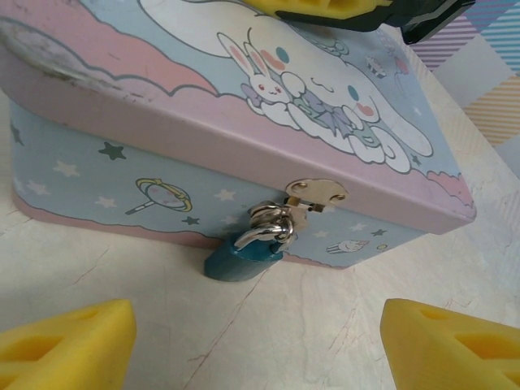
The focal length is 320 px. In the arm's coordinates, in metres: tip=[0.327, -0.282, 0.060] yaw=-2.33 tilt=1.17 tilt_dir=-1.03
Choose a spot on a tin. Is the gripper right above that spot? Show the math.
Tin: at (163, 90)
Where the gripper would land: (199, 344)
Gap right in the picture ~ -0.046 m
Gap up in the picture ~ 0.035 m
Picture right, in the arm's axes = (cos(yaw), sin(yaw)) = (cos(-2.33), sin(-2.33)) = (-0.688, -0.725)
Picture up, in the arm's axes = (-sin(yaw), cos(yaw)) = (0.725, -0.688)
Move = gap right * picture right + gap up * picture up = -0.046 * (-0.688, -0.725) + 0.035 * (0.725, -0.688) = (0.057, 0.009) m
Goal = tip + move = (0.327, -0.282) + (0.057, 0.009) = (0.384, -0.273) m
Distance to move = sqrt(0.057**2 + 0.009**2) = 0.058 m
Lined up (within 0.02 m)? 0.058 >= 0.02, so no
